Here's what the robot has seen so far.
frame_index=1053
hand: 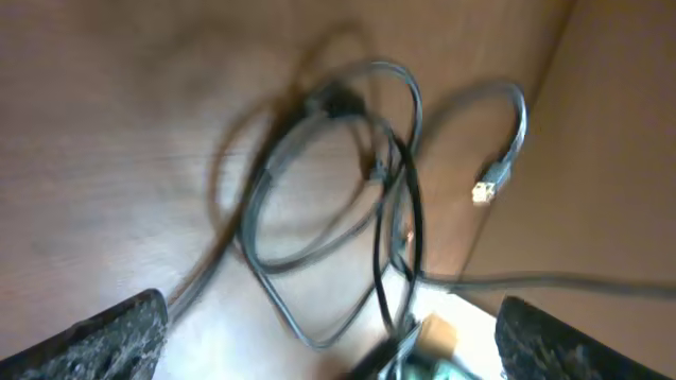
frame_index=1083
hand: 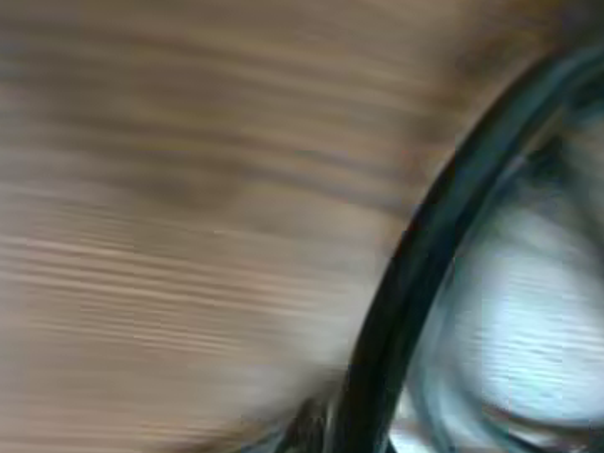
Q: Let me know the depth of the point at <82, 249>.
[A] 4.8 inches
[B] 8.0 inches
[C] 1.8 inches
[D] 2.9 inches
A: [A]
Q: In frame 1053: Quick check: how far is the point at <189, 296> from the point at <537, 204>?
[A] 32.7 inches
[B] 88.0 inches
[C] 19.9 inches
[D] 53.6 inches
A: [A]
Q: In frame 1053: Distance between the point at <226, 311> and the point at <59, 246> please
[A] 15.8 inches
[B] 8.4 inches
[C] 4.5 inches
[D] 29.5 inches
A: [C]
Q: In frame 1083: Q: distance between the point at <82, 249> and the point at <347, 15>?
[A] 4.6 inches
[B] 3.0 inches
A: [B]
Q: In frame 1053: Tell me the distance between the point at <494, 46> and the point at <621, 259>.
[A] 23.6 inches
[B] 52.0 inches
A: [A]
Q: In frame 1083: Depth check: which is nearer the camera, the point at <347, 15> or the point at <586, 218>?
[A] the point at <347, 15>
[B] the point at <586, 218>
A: [A]
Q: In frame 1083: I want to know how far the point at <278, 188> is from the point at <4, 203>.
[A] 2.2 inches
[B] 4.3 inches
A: [A]
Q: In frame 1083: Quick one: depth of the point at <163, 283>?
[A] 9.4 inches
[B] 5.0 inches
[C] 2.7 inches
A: [B]
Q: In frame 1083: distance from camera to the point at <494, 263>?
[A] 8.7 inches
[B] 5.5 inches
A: [B]
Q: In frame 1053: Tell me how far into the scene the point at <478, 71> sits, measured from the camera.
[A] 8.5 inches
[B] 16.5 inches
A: [B]
